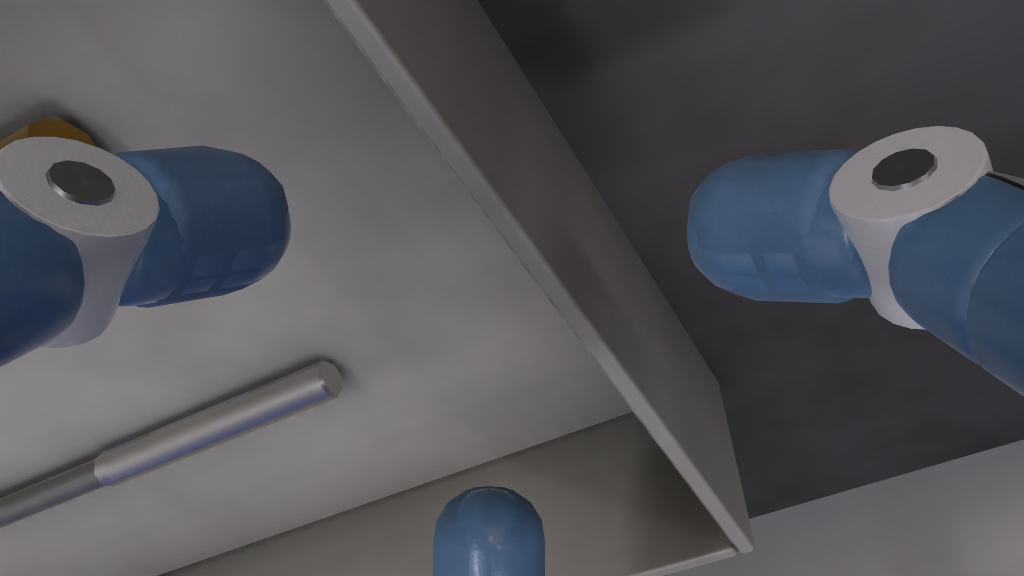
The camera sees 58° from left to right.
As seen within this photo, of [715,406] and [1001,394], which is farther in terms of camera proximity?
[1001,394]

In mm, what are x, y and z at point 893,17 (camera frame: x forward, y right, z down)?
(172, 71, -50)

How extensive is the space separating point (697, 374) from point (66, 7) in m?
0.154

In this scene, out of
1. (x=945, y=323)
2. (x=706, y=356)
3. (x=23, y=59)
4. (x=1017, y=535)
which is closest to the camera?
(x=945, y=323)

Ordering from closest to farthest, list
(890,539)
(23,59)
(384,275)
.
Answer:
(23,59), (384,275), (890,539)

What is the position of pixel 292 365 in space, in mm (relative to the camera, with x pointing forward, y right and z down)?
(232, -55, 19)

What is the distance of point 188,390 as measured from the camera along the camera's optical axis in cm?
23.8

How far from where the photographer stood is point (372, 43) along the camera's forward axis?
12.0 cm

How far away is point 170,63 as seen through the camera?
17.3 cm

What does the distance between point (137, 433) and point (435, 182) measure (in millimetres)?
120

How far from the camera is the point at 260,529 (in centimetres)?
28.4

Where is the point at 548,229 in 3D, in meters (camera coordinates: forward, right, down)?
(0.154, 0.006, -0.010)

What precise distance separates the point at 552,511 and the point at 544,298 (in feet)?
0.197

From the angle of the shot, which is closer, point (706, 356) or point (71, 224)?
point (71, 224)

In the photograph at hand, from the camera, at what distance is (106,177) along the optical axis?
9.7cm

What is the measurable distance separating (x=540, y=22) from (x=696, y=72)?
3.2 centimetres

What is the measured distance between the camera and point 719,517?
0.648 feet

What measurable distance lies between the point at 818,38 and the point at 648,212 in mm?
51

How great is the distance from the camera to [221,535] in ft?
0.938

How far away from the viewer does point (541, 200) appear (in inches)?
6.16

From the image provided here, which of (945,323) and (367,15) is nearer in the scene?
(945,323)

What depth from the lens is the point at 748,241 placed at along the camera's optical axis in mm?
109

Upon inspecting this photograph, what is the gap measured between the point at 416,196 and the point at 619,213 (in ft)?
0.147
